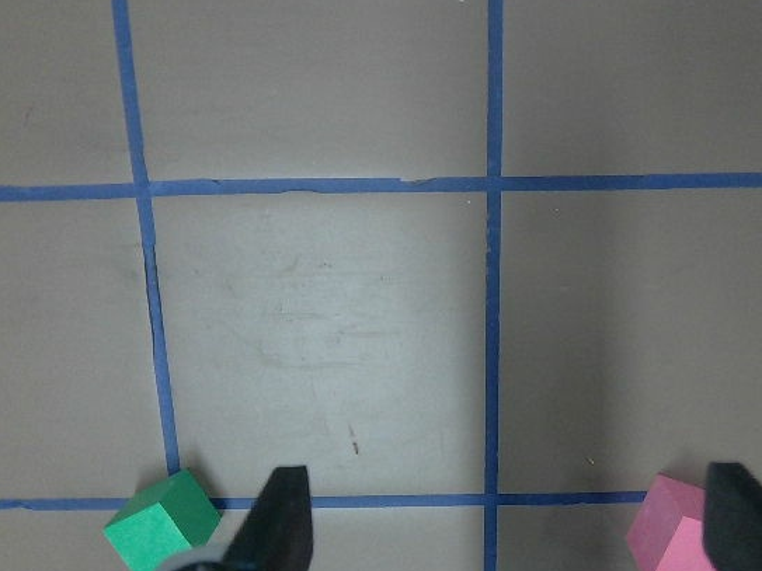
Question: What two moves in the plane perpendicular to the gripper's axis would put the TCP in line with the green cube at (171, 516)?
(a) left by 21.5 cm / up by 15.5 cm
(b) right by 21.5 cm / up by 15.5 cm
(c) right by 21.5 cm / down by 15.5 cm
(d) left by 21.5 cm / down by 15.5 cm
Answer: d

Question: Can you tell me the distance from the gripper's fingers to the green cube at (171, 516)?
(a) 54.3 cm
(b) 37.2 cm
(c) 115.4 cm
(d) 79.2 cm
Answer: b

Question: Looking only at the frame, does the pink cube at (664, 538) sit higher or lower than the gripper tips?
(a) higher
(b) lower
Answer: b

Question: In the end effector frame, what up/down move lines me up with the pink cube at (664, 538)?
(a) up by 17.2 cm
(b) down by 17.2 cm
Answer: b

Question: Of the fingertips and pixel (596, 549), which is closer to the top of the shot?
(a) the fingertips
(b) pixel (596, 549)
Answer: a

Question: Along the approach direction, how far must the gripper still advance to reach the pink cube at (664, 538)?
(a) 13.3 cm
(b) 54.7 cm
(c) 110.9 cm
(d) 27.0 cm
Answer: d

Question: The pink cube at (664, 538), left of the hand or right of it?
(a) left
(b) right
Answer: b

